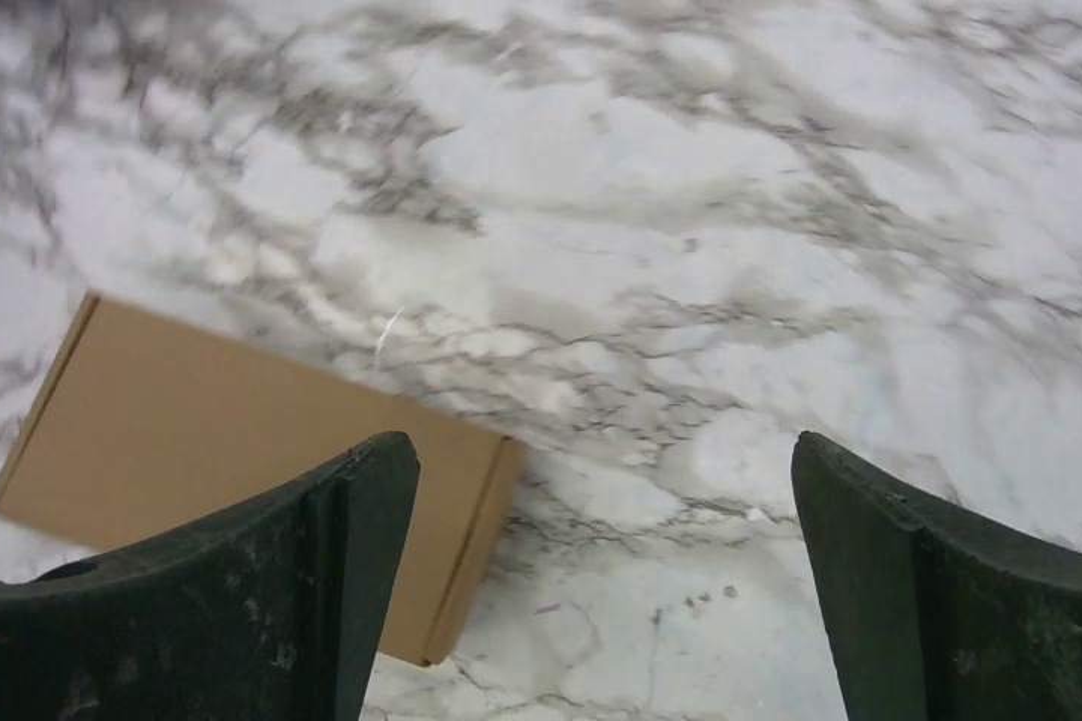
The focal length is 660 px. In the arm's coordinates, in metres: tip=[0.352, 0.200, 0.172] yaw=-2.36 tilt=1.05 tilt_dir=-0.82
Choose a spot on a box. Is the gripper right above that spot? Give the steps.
Box: at (176, 421)
Where the gripper would land: (595, 466)
Offset right in the image ≈ -0.162 m
Offset up in the image ≈ 0.016 m
Image right, in the arm's axes = (cos(yaw), sin(yaw)) = (cos(-2.36), sin(-2.36)) = (-0.710, -0.704)
Image up, in the arm's axes = (-sin(yaw), cos(yaw)) = (0.704, -0.710)
Move = offset right · image right + offset up · image up = -0.162 · (-0.710, -0.704) + 0.016 · (0.704, -0.710) = (0.126, 0.103) m
Goal = tip + move = (0.352, 0.200) + (0.126, 0.103) = (0.478, 0.303) m
Length of the move = √(0.126² + 0.103²) = 0.163 m
Lined up (within 0.02 m)? 0.163 ≥ 0.02, so no
